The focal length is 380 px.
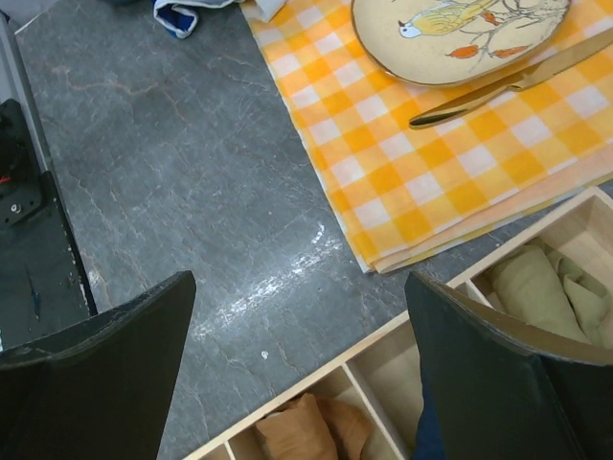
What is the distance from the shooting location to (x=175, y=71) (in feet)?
1.542

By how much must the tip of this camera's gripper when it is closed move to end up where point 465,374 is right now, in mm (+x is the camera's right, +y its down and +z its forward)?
(44, 16, -53)

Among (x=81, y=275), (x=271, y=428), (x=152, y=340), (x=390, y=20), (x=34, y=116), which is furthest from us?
(x=34, y=116)

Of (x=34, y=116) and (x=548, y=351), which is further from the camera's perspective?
(x=34, y=116)

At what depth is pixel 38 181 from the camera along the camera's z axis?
18.49 inches

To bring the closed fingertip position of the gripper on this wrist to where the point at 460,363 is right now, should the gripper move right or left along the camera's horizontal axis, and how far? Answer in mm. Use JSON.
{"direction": "right", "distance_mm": 44}

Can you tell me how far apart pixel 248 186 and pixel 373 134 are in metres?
0.137

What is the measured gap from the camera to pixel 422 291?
13.1cm

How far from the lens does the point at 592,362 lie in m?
0.062

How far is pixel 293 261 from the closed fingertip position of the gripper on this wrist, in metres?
0.210

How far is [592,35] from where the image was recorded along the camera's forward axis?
0.336 m

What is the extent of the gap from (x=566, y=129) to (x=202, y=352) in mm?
384

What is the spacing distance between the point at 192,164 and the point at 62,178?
0.189 meters

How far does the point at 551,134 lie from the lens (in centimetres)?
32.2

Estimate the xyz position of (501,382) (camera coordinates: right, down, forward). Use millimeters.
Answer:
(42, 32, 79)

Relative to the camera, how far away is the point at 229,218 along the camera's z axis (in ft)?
1.278

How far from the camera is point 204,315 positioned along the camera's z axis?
1.206ft

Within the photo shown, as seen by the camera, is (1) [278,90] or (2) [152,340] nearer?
(2) [152,340]

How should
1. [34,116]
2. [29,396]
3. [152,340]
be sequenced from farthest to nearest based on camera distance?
[34,116] > [152,340] > [29,396]

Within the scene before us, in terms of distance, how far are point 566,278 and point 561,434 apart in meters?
0.250

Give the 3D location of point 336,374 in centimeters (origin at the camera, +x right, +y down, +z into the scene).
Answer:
(2.6, 11.8, 30.8)

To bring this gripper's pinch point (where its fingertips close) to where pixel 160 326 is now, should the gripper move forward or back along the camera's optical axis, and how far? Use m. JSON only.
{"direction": "back", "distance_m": 0.035}

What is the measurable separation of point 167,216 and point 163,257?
0.046 metres

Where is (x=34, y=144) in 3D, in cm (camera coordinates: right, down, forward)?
(-36.5, -11.7, 50.1)

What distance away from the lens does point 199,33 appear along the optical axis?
47.8 centimetres

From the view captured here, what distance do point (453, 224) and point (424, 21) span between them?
21.5 centimetres

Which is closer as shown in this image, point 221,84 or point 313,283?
point 313,283
